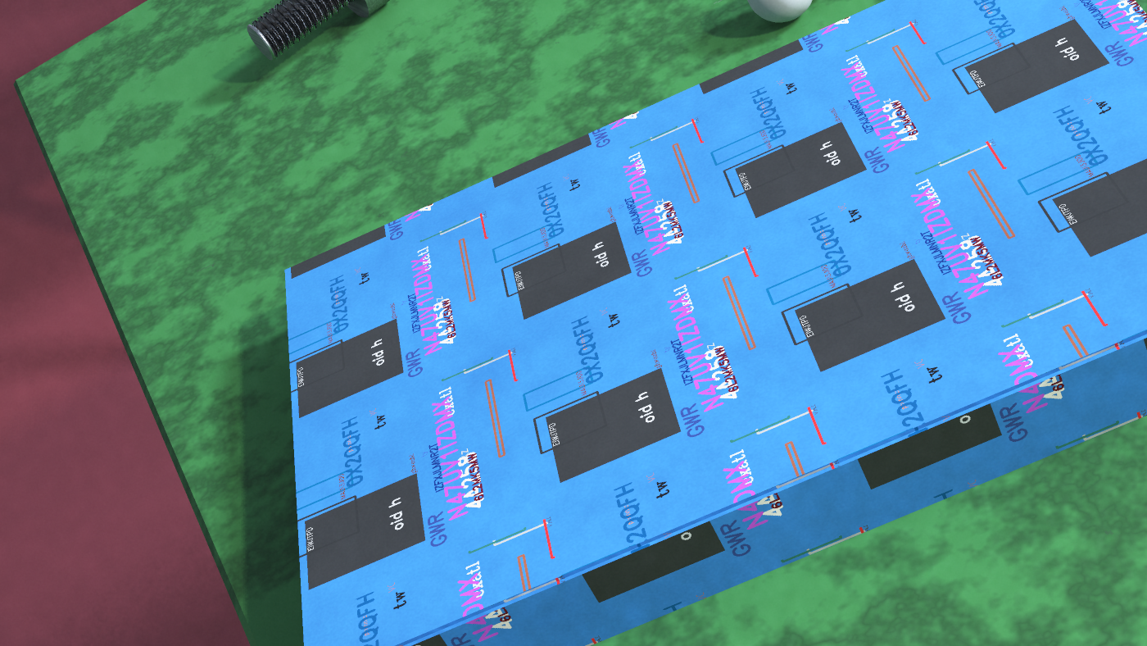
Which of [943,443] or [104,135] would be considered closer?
[943,443]

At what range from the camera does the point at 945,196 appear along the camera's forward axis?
17.93 inches

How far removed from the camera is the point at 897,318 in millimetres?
430

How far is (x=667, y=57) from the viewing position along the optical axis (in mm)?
596

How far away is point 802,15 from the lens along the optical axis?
58.3cm

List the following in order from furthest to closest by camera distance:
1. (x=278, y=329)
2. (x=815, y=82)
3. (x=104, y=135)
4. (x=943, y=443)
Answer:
1. (x=104, y=135)
2. (x=278, y=329)
3. (x=815, y=82)
4. (x=943, y=443)

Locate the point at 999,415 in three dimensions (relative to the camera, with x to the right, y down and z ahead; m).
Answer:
(0.090, 0.020, 0.403)

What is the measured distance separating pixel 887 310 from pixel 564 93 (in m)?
0.20

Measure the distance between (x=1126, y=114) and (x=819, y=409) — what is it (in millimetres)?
108

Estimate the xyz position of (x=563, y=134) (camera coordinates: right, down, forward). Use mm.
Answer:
(-3, -58, 587)

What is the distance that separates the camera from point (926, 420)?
0.40 meters

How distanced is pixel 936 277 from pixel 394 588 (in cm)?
14.2

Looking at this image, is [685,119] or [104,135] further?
[104,135]

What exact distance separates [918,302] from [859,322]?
14mm

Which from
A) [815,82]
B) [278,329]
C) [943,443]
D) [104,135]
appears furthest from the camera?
[104,135]

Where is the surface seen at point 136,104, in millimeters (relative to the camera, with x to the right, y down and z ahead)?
(-166, -83, 725)

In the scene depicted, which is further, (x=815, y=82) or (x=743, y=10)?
(x=743, y=10)

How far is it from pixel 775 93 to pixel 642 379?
0.11 meters

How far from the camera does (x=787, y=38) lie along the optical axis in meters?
0.58

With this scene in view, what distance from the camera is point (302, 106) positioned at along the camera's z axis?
669 millimetres

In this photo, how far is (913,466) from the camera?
408 millimetres

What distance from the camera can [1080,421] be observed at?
408 mm

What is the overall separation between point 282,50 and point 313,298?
0.18 metres
